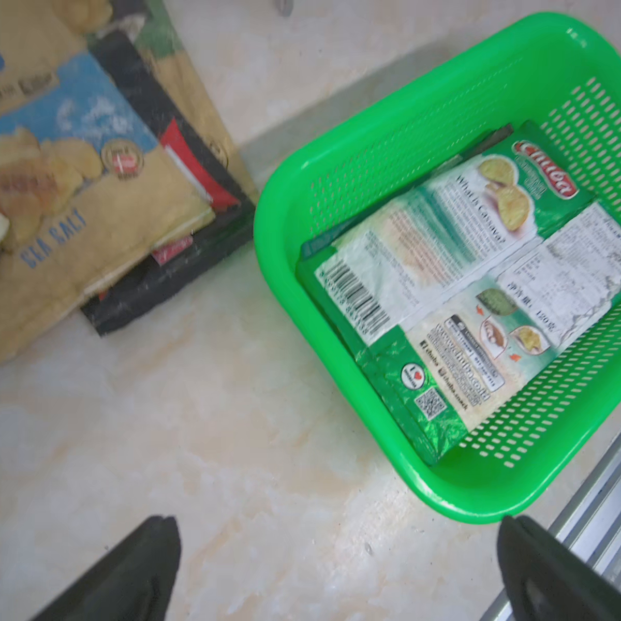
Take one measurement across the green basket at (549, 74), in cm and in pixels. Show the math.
Physical size ≈ 26.2 cm
Edges: (391, 94), (611, 410)
Size in pixels = √((611 - 391)² + (410 - 94)²) = 385 px
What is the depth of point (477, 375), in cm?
26.4
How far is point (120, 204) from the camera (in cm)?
26.1
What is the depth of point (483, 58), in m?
0.27
